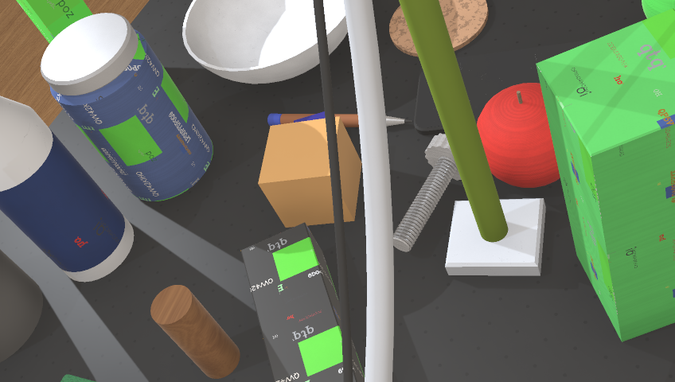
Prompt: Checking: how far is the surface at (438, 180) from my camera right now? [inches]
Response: 24.8 in

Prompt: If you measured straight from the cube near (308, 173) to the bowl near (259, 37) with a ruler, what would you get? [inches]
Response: 9.6 in

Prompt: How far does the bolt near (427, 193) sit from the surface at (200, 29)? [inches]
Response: 12.0 in

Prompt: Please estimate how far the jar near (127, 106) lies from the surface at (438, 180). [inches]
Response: 9.3 in

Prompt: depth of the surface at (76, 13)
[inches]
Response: 29.0 in

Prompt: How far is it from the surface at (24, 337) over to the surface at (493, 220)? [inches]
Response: 14.8 in

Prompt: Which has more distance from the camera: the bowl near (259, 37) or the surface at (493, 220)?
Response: The bowl near (259, 37)

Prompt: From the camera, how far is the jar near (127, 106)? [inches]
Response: 25.9 in

